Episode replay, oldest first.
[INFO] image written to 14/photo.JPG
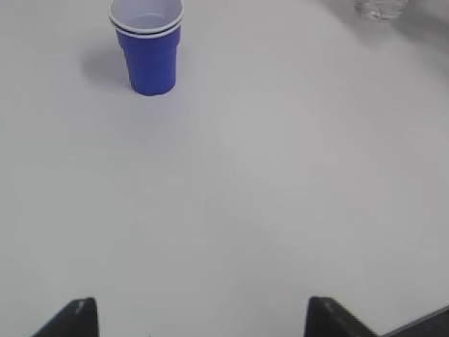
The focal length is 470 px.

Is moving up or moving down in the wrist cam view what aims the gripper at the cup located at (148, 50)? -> Should be up.
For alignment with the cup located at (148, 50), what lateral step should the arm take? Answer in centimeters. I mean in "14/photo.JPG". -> Looks like 4.5cm to the left.
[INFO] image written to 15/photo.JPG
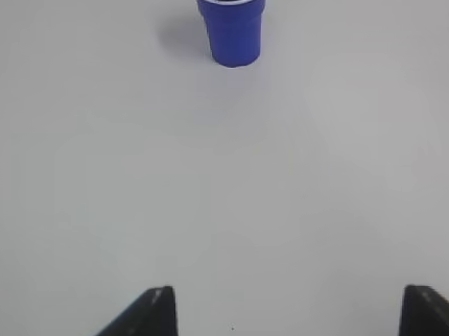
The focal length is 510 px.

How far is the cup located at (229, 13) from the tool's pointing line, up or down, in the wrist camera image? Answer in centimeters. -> Go 5.4cm up.
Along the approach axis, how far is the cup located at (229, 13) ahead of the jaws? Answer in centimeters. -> 37.0cm along the approach axis.
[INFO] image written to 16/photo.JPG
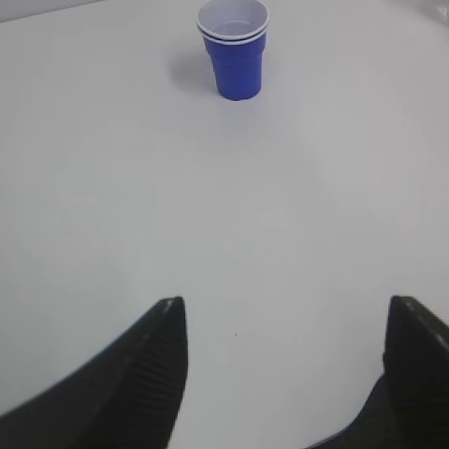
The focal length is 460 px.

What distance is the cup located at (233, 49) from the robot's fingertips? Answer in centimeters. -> I estimate 37.4cm.
